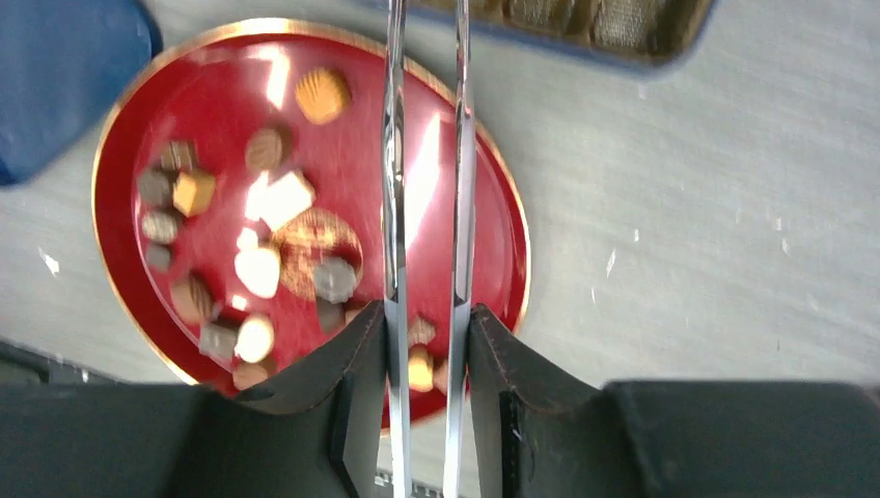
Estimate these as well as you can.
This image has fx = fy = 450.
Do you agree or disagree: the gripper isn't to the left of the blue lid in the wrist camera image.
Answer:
Agree
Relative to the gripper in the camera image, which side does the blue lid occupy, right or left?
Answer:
Left
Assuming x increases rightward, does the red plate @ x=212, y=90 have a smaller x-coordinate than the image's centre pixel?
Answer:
Yes
